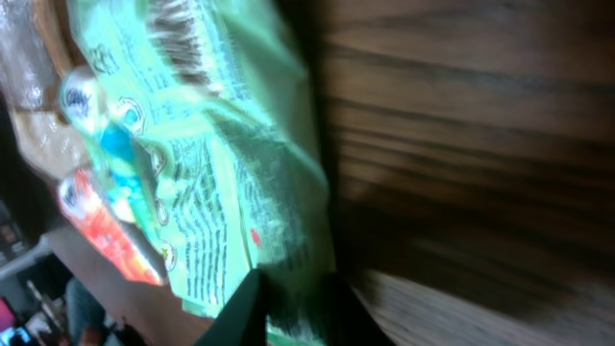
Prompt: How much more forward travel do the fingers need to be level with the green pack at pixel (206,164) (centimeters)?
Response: around 1.2 centimeters

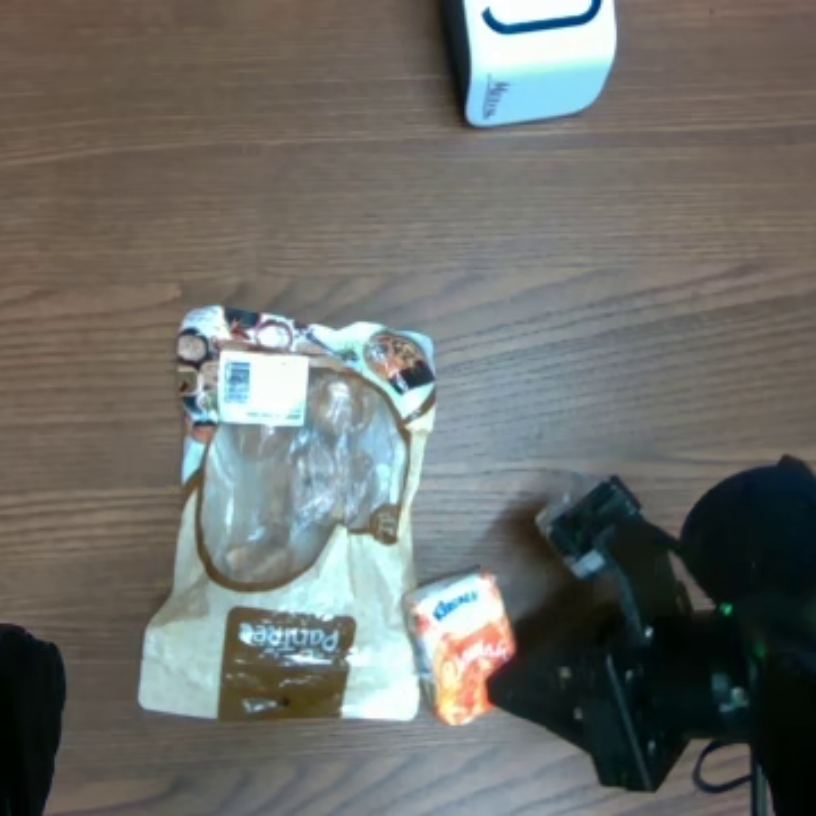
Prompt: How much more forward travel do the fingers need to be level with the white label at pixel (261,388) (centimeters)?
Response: around 30.2 centimeters

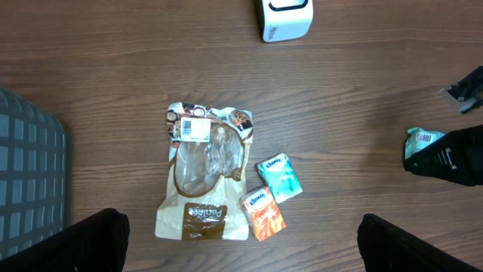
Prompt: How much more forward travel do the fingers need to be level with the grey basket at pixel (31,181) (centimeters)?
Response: around 17.3 centimeters

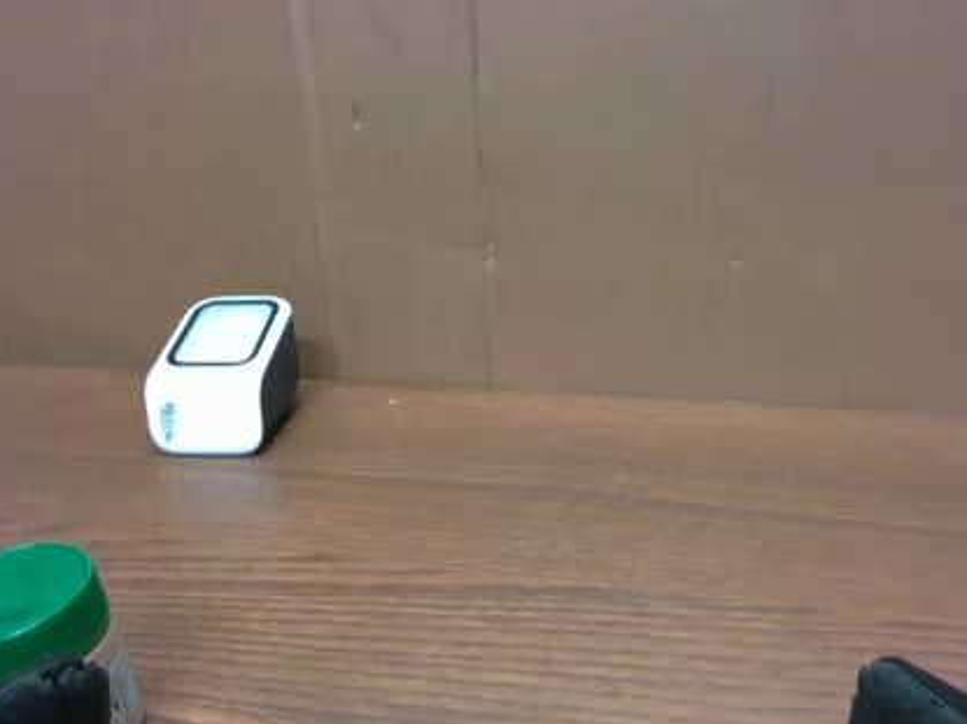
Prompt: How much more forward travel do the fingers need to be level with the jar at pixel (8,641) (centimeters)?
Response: around 13.3 centimeters

